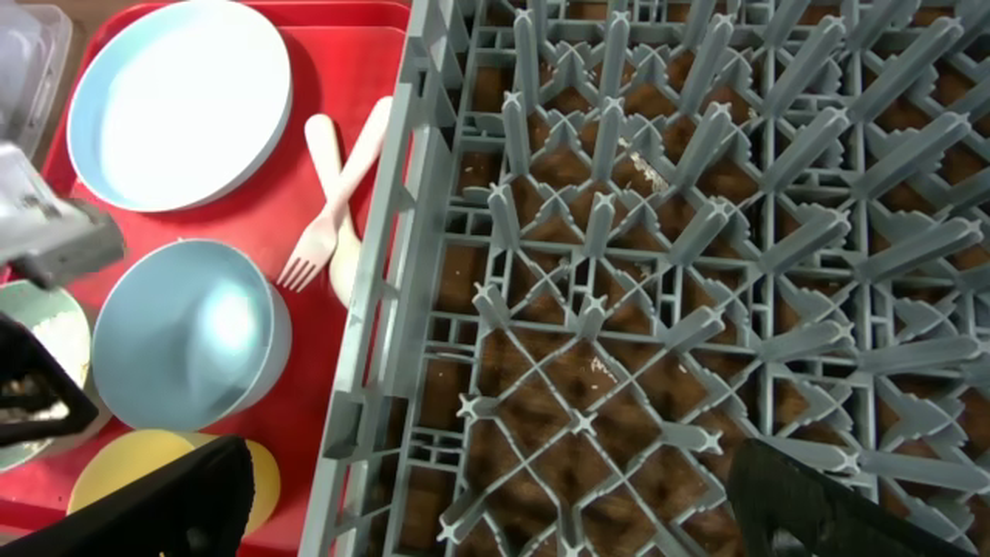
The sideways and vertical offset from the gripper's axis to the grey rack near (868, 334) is 0.211 m right and 0.074 m down.
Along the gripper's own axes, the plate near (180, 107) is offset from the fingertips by 0.252 m left, 0.029 m up and 0.347 m forward.
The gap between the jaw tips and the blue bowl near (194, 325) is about 0.316 m.
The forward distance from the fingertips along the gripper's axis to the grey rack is 0.170 m.
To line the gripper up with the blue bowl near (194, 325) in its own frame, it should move 0.203 m left and 0.099 m down.
